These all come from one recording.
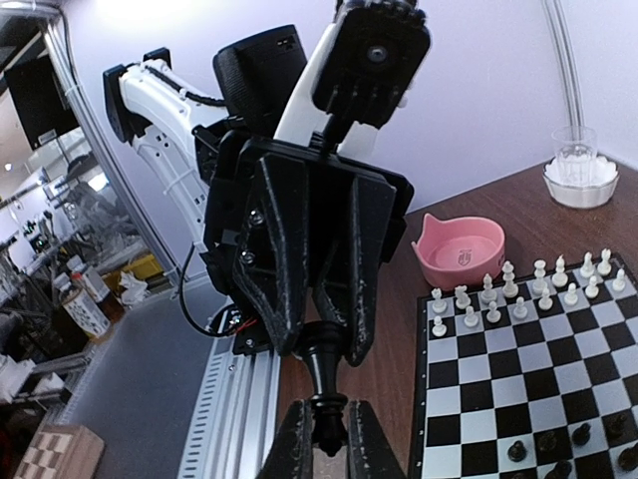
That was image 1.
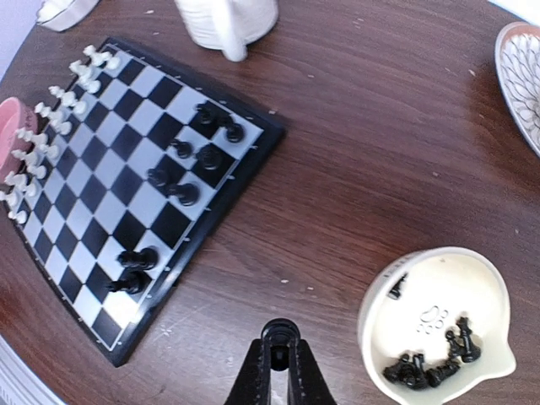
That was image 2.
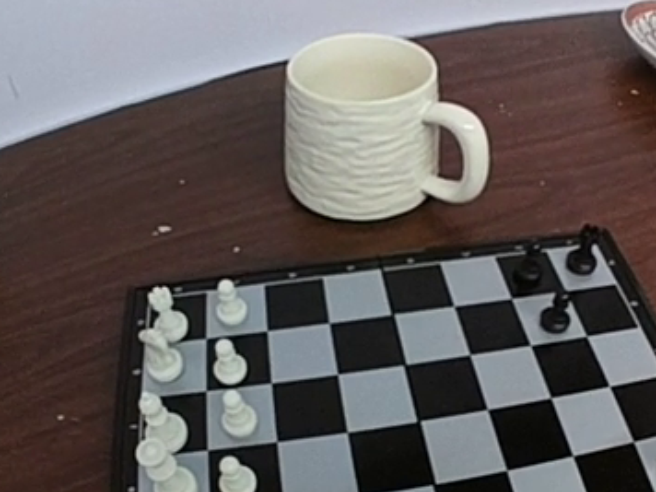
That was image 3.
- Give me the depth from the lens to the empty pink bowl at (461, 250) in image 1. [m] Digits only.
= 0.470
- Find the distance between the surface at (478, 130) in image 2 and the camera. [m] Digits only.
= 0.229
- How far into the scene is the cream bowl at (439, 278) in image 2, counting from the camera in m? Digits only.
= 0.203
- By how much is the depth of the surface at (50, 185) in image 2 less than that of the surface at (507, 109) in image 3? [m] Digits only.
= 0.215
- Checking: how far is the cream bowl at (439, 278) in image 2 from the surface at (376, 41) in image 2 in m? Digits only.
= 0.241
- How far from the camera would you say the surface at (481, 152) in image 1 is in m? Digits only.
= 0.656
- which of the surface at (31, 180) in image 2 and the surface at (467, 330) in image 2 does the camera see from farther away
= surface at (31, 180) in image 2
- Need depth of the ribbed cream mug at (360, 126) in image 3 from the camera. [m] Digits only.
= 0.338
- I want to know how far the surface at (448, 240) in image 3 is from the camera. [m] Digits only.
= 0.373
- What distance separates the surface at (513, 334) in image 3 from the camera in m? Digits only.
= 0.298
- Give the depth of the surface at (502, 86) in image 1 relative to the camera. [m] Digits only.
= 0.593
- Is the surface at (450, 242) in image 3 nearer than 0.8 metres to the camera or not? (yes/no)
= Yes.
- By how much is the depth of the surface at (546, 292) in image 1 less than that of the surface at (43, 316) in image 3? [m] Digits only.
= 0.046
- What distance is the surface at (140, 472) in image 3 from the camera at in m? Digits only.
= 0.257
